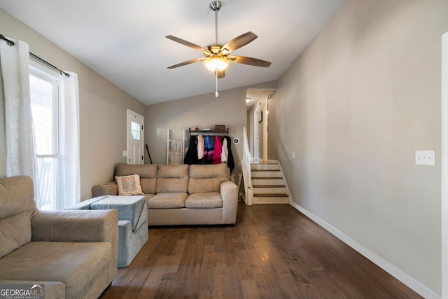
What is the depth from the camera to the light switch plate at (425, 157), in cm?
158.5
